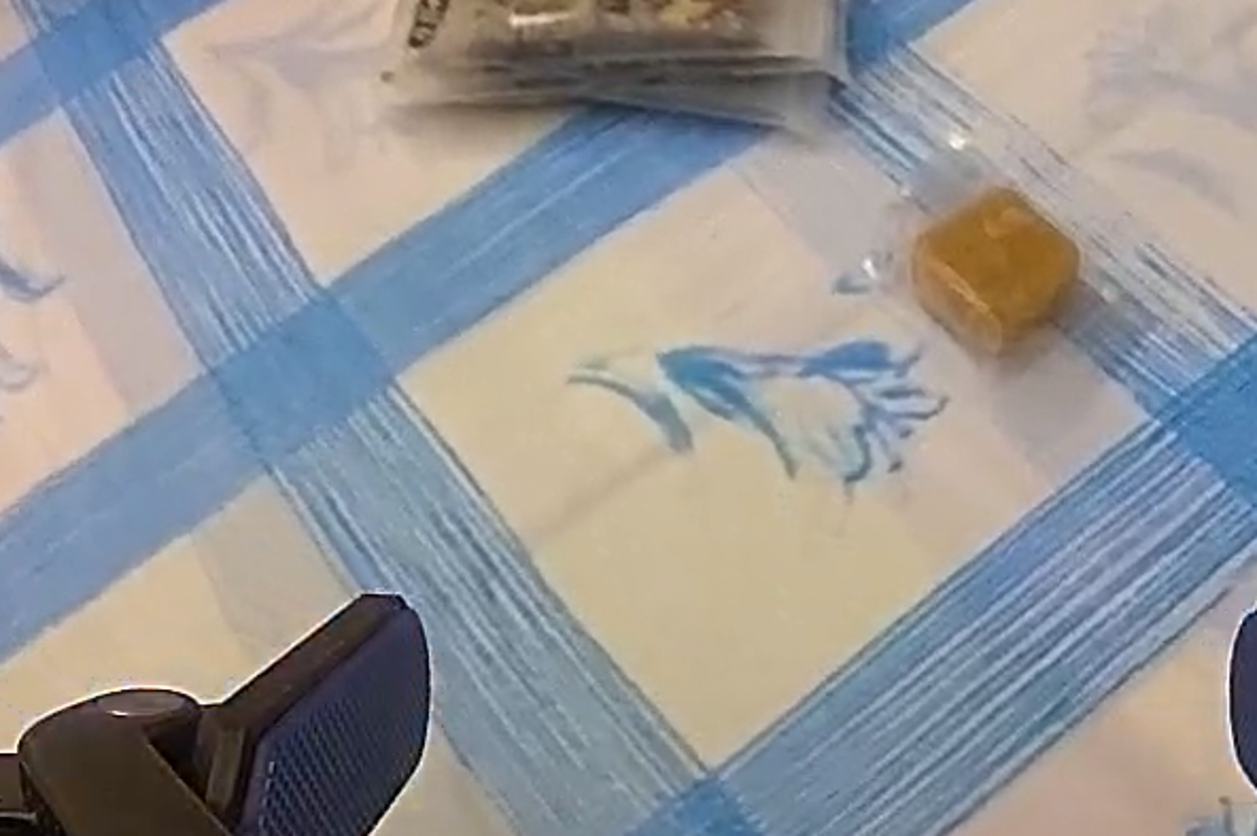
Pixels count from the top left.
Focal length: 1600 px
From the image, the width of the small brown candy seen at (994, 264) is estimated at 24 millimeters.
